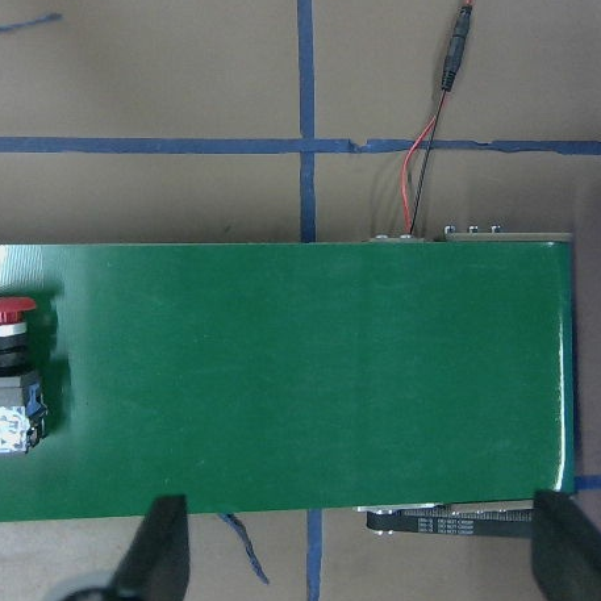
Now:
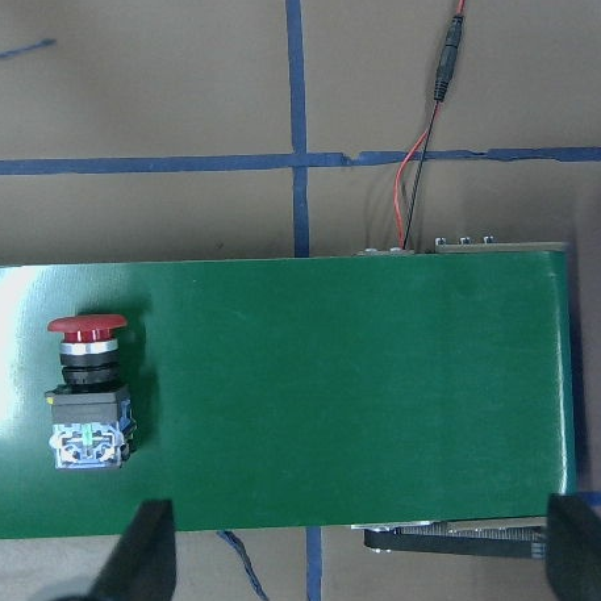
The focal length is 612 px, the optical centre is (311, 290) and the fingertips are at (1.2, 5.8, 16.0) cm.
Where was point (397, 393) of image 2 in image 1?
[400, 378]
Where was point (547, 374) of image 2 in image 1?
[547, 361]
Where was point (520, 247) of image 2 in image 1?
[527, 237]
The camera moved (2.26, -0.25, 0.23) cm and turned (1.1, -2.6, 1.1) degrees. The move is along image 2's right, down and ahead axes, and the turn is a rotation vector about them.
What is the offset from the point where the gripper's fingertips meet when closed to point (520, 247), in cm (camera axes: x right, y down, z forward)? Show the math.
In image 1: (527, 237)
Lens distortion: small
Without the rotation = (527, 237) rotated by (-1.1, 2.6, -1.1) degrees = (557, 244)
Shift in x = 557 - 520 = 37 px
Pixels from centre = 557 - 311 = 246 px
Depth = (focal length × move right - pixels from centre × move ahead) / shift = (612 × 2.26 - 246 × 0.23) / 37 = (1383.12 - 56.58) / 37 = 1326.54 / 37 = 35.9 cm
Right of the camera = (x - centre x) × depth / focal length = (520 - 311) × 35.9 / 612 = 12.3 cm
Down from the camera = (y - centre y) × depth / focal length = (247 - 290) × 35.9 / 612 = -2.5 cm
From the fingertips = (right, down, depth) - fingertips = (12.3, -2.5, 35.9) - (1.2, 5.8, 16.0) = (11.1, -8.3, 19.9) cm
Is that point where the fingertips would close? no
